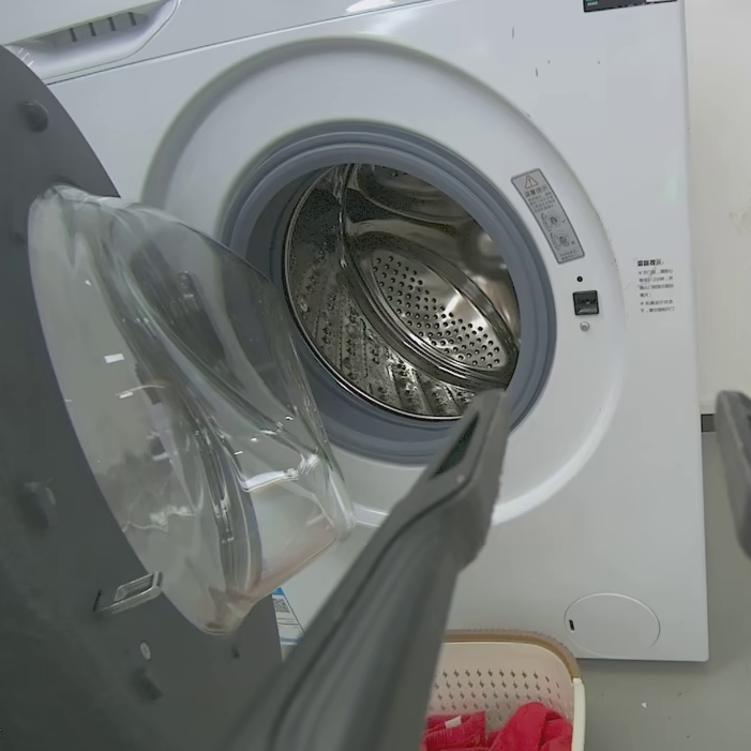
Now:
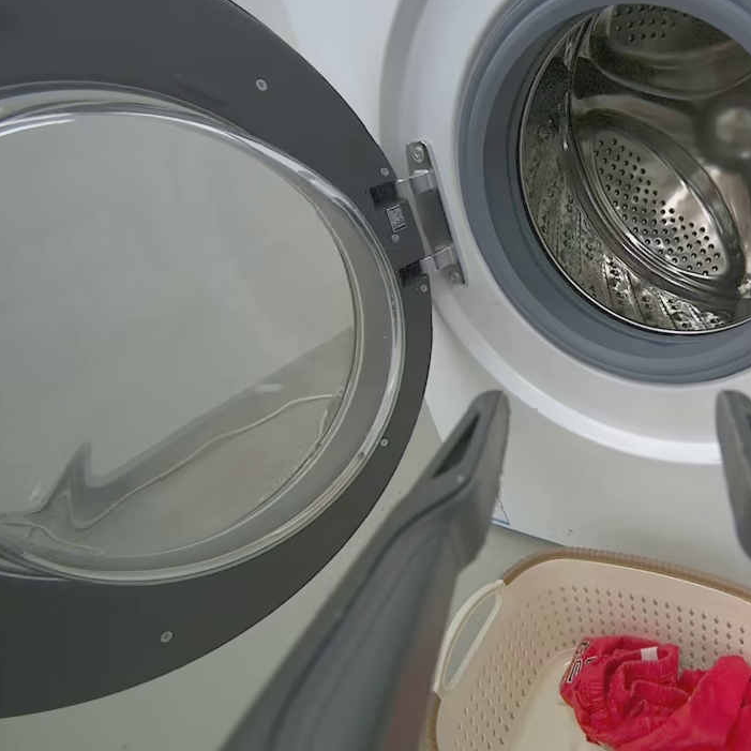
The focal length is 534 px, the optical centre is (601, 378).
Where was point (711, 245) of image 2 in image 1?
[491, 342]
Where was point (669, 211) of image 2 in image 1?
[448, 315]
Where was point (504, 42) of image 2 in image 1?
[256, 188]
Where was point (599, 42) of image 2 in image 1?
[364, 177]
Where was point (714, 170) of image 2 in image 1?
[480, 280]
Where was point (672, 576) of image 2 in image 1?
[466, 639]
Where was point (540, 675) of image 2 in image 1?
out of view
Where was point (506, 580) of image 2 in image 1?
hidden
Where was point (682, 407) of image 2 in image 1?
hidden
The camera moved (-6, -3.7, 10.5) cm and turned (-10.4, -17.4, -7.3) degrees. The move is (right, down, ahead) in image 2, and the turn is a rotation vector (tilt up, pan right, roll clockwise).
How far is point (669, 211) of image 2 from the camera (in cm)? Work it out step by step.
In image 1: (448, 315)
Lens distortion: small
Corrected for the turn = (448, 315) rotated by (10.4, 17.4, 7.3) degrees = (627, 208)
Parallax in x = 627 - 669 = -42 px
Pixels from centre = 627 - 601 = 26 px
Depth = (focal length * move right - pixels from centre * move ahead) / parallax = (534 * (-6) - 26 * 10.5) / (-42) = (-3204 - 273) / (-42) = -3477 / (-42) = 82.8 cm
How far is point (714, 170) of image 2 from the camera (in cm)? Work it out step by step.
In image 1: (480, 280)
Lens distortion: small
Corrected for the turn = (480, 280) rotated by (10.4, 17.4, 7.3) degrees = (663, 173)
Parallax in x = 663 - 714 = -51 px
Pixels from centre = 663 - 601 = 62 px
Depth = (focal length * move right - pixels from centre * move ahead) / parallax = (534 * (-6) - 62 * 10.5) / (-51) = (-3204 - 651) / (-51) = -3855 / (-51) = 75.6 cm
